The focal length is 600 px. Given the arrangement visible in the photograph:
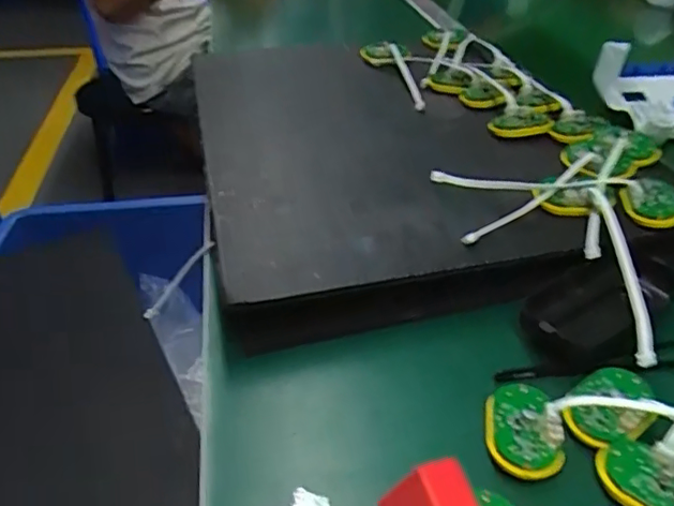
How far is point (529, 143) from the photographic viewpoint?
0.493 m

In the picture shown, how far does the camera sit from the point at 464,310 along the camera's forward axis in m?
0.377

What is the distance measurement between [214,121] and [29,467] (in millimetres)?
616

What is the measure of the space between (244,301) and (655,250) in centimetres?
26.5

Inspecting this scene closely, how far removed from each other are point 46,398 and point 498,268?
47.2cm

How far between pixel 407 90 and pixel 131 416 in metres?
0.427

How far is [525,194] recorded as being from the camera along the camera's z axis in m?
0.413

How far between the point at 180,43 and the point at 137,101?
23.9 centimetres

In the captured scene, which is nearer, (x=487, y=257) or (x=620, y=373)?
(x=620, y=373)

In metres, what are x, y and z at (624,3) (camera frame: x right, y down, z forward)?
(0.712, -0.618, 1.458)

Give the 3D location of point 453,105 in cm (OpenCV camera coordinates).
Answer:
(10.9, -13.8, 55.9)

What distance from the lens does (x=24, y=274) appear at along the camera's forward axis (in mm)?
712

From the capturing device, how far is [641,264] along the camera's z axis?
0.368 m

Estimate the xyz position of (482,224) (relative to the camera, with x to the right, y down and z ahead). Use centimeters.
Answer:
(9.7, -1.9, 39.7)

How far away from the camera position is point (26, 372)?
1.971 feet

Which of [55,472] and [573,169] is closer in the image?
[573,169]

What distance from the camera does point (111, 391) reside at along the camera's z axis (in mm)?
616

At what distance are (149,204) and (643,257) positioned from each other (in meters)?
0.650

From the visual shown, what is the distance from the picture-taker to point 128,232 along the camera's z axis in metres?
0.857

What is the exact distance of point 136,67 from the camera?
1.443m

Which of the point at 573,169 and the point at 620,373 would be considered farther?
the point at 573,169

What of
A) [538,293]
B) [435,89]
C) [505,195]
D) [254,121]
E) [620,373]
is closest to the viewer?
[620,373]

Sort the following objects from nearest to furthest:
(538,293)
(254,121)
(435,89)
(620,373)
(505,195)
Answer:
(620,373) → (538,293) → (505,195) → (435,89) → (254,121)
